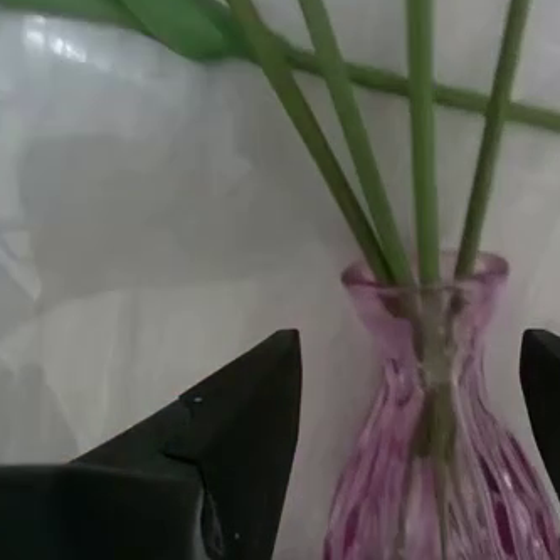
Compute the x-y correction (tool frame, no approach) needed to point the gripper at the pink vase seen at x=441, y=443. Give it in inches. Return JSON. Positive means right and down. -> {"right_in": 0.4, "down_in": 1.4}
How far into the scene is the pink vase seen at x=441, y=443, counting from the camera? Give it in inches. Return JSON. -> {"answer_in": 5.5}
